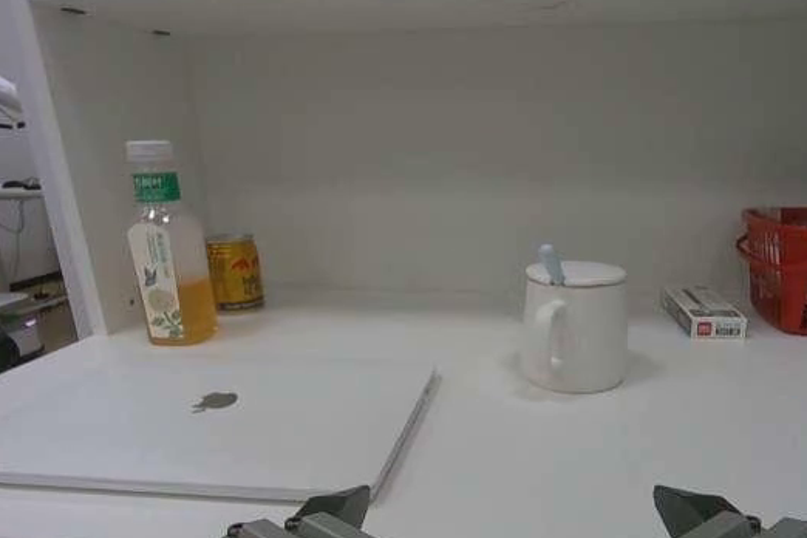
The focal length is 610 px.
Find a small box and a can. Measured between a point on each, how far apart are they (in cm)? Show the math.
Small box: at (698, 306), depth ≈ 67.1 cm
Can: at (234, 257), depth ≈ 71.1 cm
Gap in the image plane ≈ 53.3 cm
Depth gap = 71.1 − 67.1 = 4.0 cm
Distance = √(gap in the image plane² + depth gap²) = √(53.3² + 4.0²) = 53.4 cm
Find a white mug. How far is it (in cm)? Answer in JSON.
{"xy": [574, 353], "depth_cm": 49.2}
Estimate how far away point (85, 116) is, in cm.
62.1
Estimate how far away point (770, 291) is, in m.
0.664
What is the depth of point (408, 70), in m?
0.746
